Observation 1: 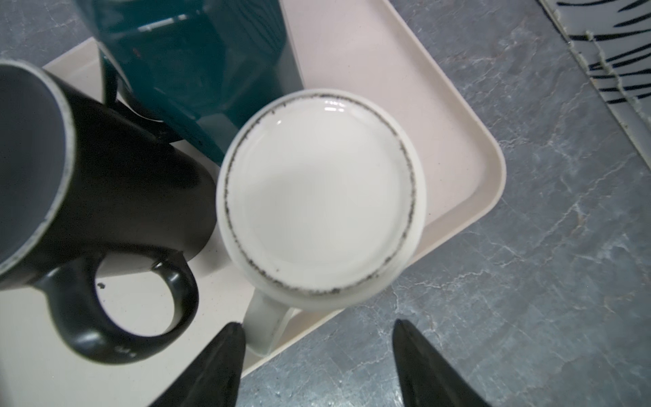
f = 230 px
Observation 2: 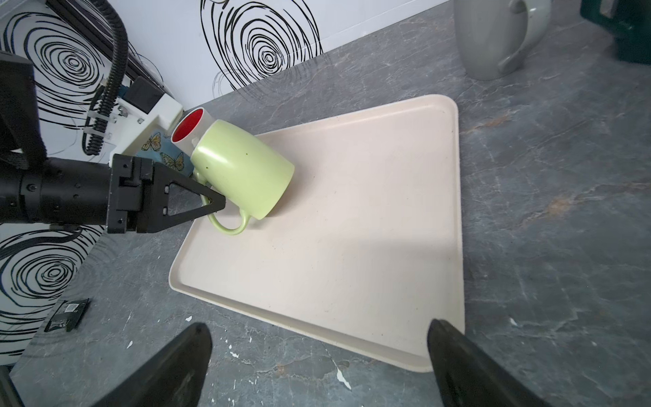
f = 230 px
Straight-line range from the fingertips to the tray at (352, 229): 161 millimeters.
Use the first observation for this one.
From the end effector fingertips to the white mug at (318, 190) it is 56 millimeters.
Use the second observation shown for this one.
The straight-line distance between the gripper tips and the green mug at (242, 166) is 200 millimeters.
